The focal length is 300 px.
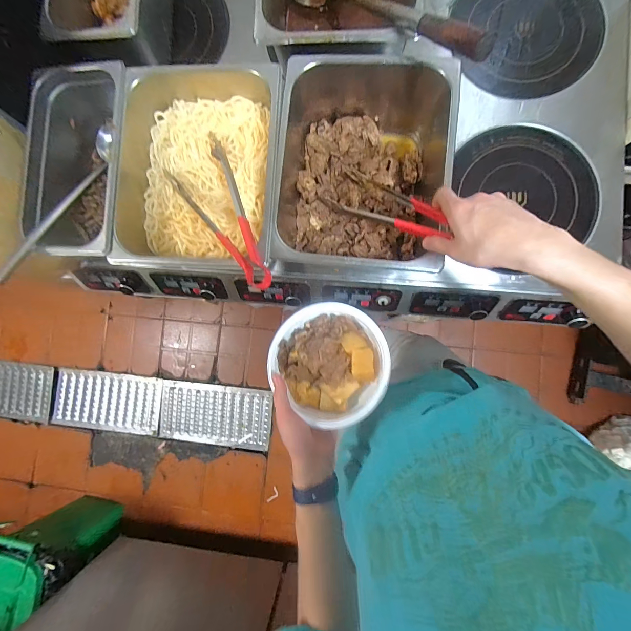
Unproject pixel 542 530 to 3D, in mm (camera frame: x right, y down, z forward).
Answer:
(153, 145, 203)

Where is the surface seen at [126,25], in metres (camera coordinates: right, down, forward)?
(-0.312, -0.480, 0.498)

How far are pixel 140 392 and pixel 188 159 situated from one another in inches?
59.59

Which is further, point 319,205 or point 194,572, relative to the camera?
point 194,572

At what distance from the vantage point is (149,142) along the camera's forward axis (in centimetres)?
54.0

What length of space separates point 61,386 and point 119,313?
22.67 inches

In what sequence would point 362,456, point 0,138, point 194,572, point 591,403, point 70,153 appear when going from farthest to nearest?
point 194,572 → point 591,403 → point 70,153 → point 0,138 → point 362,456

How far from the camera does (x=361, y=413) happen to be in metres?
0.400

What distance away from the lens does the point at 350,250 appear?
524mm

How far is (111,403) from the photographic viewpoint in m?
1.664

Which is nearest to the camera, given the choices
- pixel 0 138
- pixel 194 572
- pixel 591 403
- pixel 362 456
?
pixel 362 456

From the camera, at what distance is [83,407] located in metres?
1.683

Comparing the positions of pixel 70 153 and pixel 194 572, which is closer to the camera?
pixel 70 153

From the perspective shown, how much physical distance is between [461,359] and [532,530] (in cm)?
132.6

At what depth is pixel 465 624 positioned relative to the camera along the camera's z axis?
0.189 metres

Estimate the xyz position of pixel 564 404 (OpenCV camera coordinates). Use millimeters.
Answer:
(1100, 392, 1330)

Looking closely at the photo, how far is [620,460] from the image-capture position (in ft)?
3.823

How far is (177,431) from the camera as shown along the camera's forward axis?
1.584 meters

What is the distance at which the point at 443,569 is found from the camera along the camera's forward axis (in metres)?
0.224

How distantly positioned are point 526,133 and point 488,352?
3.468ft

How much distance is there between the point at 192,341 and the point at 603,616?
160.2 cm

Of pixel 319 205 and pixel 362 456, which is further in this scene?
pixel 319 205

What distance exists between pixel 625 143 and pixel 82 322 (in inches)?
87.78
